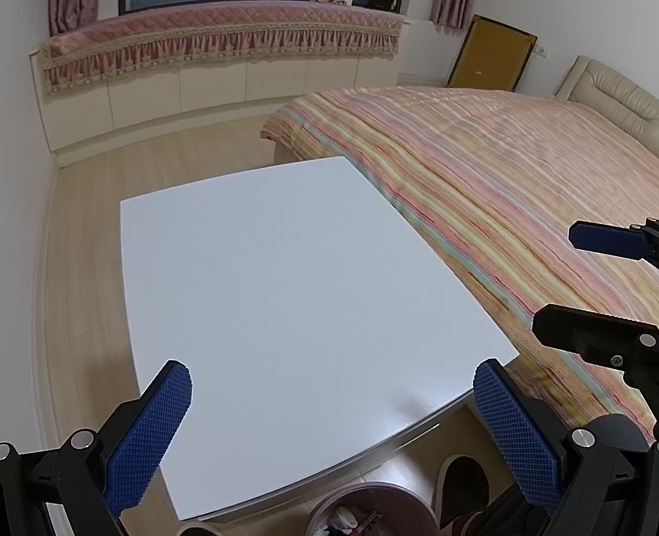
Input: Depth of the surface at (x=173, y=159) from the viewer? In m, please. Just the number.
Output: 1.345
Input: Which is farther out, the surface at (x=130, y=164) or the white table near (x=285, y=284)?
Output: surface at (x=130, y=164)
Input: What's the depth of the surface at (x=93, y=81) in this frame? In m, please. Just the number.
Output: 1.051
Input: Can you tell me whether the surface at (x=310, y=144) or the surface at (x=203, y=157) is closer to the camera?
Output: surface at (x=310, y=144)
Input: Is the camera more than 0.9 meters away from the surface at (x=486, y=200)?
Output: no
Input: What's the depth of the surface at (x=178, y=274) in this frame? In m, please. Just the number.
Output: 0.328
